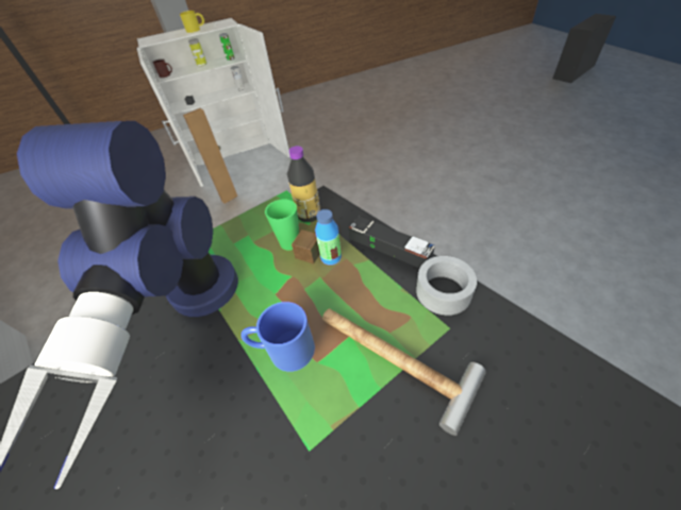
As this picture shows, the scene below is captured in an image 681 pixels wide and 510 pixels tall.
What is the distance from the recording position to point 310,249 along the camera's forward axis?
705 millimetres

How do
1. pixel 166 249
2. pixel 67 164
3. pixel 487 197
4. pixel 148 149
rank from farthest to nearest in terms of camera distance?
pixel 487 197, pixel 166 249, pixel 148 149, pixel 67 164

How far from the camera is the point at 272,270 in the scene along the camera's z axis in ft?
2.418

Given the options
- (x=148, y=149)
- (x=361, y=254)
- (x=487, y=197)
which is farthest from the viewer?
(x=487, y=197)

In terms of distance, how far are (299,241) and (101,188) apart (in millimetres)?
377

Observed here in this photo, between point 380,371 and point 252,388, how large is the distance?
8.51 inches

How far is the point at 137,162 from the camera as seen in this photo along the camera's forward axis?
434 millimetres

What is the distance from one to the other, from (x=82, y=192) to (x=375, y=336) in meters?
0.466

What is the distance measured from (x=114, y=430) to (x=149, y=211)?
35.8cm

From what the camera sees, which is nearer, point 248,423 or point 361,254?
point 248,423

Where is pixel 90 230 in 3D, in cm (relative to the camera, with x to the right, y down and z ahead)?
(-32.7, -3.3, 44.3)

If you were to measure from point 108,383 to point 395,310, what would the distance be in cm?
45.3

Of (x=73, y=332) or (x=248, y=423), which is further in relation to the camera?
(x=248, y=423)

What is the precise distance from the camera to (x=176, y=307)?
2.163 feet

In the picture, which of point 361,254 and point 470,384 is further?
point 361,254

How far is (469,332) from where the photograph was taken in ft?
1.971

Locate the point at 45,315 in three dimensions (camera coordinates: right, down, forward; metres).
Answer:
(-1.371, 0.279, 1.572)

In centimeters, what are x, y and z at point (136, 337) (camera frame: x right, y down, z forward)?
(-39.4, 16.0, 65.5)

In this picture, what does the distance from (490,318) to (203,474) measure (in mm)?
527

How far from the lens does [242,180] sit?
2.157 m

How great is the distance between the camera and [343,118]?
101.72 inches

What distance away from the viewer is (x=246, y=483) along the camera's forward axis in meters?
0.478

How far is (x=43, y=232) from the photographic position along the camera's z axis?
6.509ft
